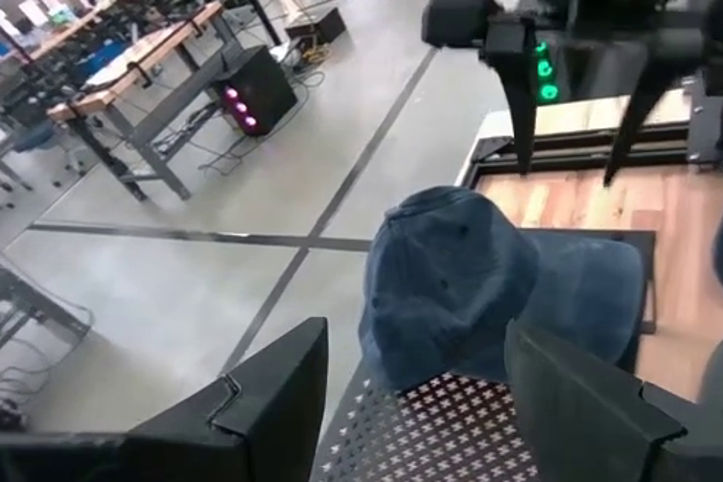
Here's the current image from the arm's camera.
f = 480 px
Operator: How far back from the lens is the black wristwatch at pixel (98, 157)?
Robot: There isn't a black wristwatch in this view.
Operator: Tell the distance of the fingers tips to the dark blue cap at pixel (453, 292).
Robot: Approximately 0.288 m
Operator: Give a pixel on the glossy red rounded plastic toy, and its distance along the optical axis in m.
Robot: I'd need a view that shows the glossy red rounded plastic toy, and this one doesn't.
